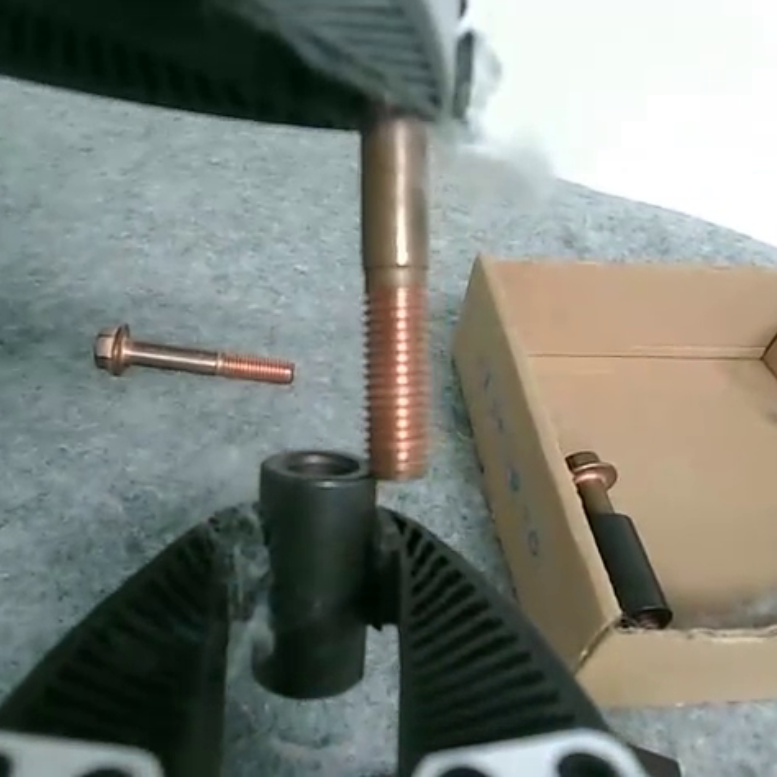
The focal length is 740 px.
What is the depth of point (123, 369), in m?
0.283
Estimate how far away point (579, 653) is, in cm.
19.0
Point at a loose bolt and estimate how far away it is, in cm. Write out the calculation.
Pixel: (194, 356)
Edges: (94, 348), (280, 359)
Apparent size = sqrt((280 - 94)^2 + (359 - 348)^2) = 186 px
True size ≈ 7.0 cm
Depth = focal length * true size / apparent size = 740 * 7.0 / 186 = 27.8 cm
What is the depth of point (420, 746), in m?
0.079
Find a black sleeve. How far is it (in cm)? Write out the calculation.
Pixel: (317, 556)
Edges: (312, 697), (319, 451)
Apparent size = sqrt((319 - 312)^2 + (697 - 451)^2) = 246 px
True size ≈ 3.8 cm
Depth = focal length * true size / apparent size = 740 * 3.8 / 246 = 11.4 cm
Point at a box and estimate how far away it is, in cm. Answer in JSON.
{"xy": [512, 433], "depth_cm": 24.0}
